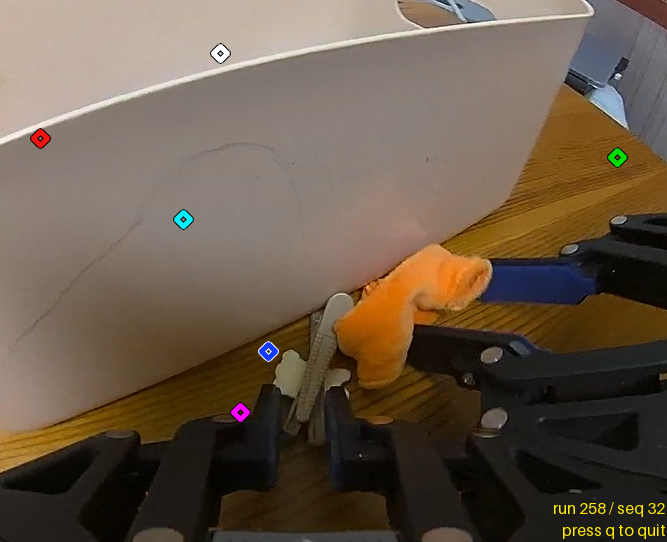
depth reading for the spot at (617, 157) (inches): 12.2
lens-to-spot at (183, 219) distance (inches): 4.2
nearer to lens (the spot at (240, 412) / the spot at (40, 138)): spot at (40, 138)
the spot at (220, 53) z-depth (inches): 11.1
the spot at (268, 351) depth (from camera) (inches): 7.1
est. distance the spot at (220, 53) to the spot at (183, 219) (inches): 8.6
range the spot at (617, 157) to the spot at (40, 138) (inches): 14.0
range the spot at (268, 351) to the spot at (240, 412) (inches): 1.1
